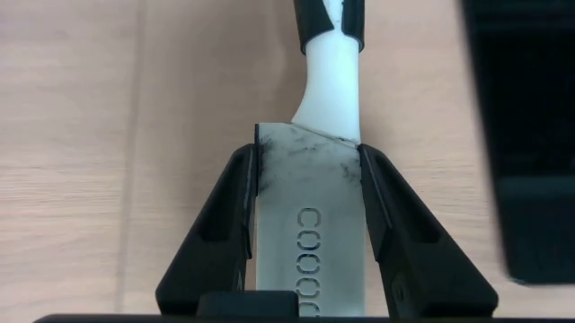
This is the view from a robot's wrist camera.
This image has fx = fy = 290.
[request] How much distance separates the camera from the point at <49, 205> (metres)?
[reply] The camera is separated from the point at <49, 205> by 0.171 m.
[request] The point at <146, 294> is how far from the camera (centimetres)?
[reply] The point at <146, 294> appears at a camera distance of 15.9 cm.
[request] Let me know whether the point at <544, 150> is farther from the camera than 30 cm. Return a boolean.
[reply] false
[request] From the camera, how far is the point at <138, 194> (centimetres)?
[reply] In this image, the depth of the point at <138, 194> is roughly 17.2 cm.
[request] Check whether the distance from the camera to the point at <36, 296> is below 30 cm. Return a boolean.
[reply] true
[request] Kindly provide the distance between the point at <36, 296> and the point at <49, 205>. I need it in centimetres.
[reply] In the real scene, the point at <36, 296> and the point at <49, 205> are separated by 5.0 cm, point to point.
